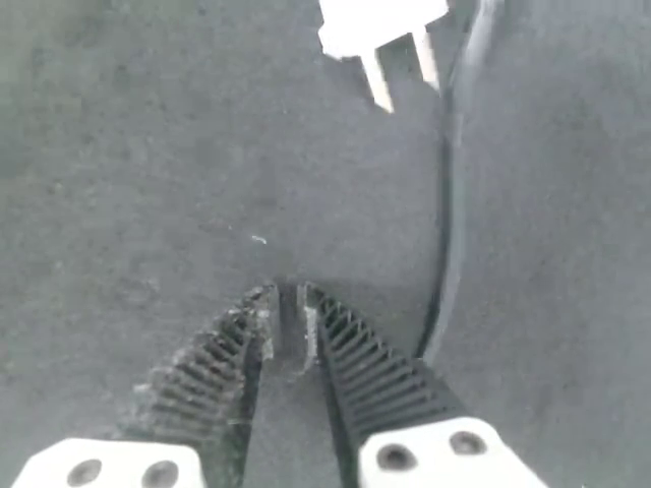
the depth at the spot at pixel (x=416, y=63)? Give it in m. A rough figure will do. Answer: 0.11 meters, roughly.
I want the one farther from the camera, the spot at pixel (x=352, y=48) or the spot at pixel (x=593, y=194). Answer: I think the spot at pixel (x=593, y=194).
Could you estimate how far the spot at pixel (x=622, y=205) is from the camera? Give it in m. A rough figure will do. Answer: It's roughly 0.13 meters from the lens.
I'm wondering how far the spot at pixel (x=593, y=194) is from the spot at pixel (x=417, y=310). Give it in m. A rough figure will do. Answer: Close to 0.06 meters.
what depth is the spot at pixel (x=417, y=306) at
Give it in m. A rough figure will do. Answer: About 0.13 meters from the camera.
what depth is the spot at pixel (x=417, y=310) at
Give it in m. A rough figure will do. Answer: 0.13 meters from the camera.
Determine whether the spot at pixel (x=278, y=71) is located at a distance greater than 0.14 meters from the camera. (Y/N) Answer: N.
